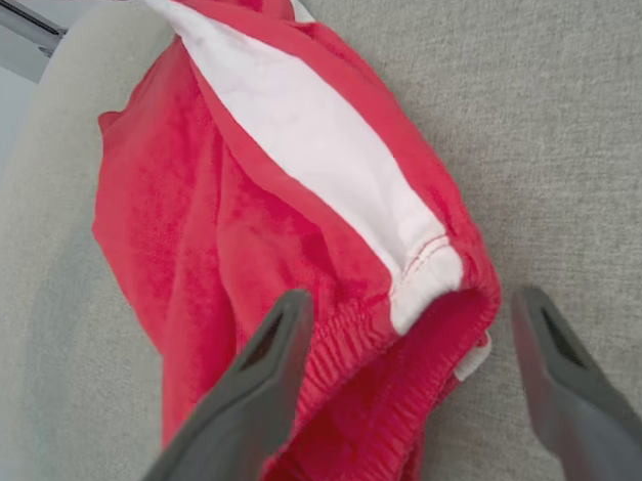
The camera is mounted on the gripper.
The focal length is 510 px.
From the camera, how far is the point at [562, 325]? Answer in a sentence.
Along the camera's viewing axis, the point at [562, 325] is 9.0 centimeters out.

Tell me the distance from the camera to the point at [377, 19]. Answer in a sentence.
The point at [377, 19] lies at roughly 22.8 centimeters from the camera.

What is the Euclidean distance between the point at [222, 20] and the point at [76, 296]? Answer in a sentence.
Measured in 3D, the distance from the point at [222, 20] to the point at [76, 296] is 21.6 centimeters.

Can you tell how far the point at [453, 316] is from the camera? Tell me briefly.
The point at [453, 316] sits 13.5 centimeters from the camera.

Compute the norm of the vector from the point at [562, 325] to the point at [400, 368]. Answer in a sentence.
The real-world distance between the point at [562, 325] and the point at [400, 368] is approximately 5.5 centimeters.

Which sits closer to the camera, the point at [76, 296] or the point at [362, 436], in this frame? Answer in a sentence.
Measured from the camera, the closer of the point at [76, 296] and the point at [362, 436] is the point at [362, 436].

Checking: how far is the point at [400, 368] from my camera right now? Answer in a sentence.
The camera is separated from the point at [400, 368] by 13.6 centimeters.

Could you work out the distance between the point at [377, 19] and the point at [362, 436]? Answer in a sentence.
The estimated distance from the point at [362, 436] to the point at [377, 19] is 17.8 centimeters.

